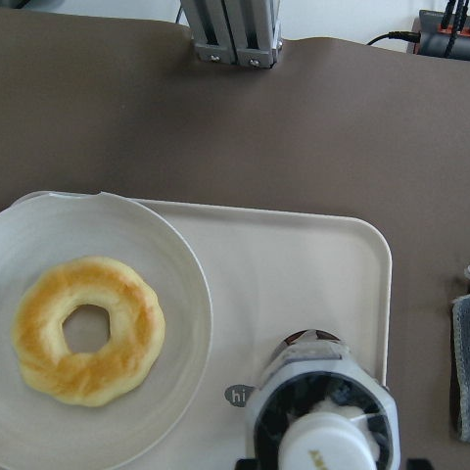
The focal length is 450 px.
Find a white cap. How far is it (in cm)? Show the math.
Pixel: (321, 441)
Edges: (282, 441), (366, 441)
Size in the image = 366 − 282 = 84 px
True size ≈ 3.1 cm
Distance = focal length × true size ÷ size in the image = 450 × 3.1 ÷ 84 = 16.6 cm
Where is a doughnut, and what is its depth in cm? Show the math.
Pixel: (88, 379)
Edges: (56, 398), (120, 261)
Size in the image = √((120 − 56)² + (398 − 261)²) = 151 px
True size ≈ 10.2 cm
Distance = focal length × true size ÷ size in the image = 450 × 10.2 ÷ 151 = 30.4 cm
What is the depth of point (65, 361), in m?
0.315
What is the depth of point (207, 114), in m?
0.380
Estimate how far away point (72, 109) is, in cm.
38.2
